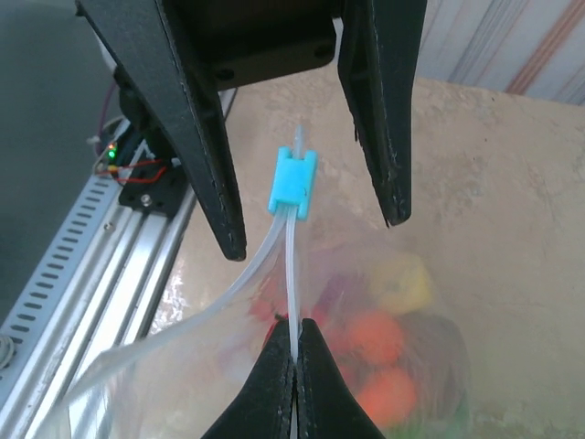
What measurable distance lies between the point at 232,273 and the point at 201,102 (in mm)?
310

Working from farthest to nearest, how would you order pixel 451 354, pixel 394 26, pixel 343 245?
pixel 343 245
pixel 451 354
pixel 394 26

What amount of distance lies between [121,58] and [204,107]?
0.91 inches

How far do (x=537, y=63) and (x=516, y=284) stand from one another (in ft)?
1.380

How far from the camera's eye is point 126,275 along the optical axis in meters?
0.382

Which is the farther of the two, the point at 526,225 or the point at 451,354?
the point at 526,225

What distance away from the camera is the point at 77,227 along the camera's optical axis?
406mm

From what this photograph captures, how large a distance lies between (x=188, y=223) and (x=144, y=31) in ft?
1.151

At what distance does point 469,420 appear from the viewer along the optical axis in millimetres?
336

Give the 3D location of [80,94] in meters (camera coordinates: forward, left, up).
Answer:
(0.515, 0.302, 0.177)

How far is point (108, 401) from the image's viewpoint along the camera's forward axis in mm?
322

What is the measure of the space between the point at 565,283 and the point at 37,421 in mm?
561

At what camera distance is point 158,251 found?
0.399m

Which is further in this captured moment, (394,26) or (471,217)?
(471,217)

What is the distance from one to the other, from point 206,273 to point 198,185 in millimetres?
302

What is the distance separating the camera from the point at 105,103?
502mm

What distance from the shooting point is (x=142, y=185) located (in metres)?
0.427

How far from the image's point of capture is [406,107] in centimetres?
9.9

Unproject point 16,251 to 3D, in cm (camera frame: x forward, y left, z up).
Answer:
(38.9, 29.8, -3.7)

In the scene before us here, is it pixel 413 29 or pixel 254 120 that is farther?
pixel 254 120

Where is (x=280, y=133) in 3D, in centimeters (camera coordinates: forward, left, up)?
(50.2, 1.4, 11.7)

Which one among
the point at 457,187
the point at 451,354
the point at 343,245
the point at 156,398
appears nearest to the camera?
the point at 156,398

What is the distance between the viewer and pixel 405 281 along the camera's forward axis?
1.311 ft
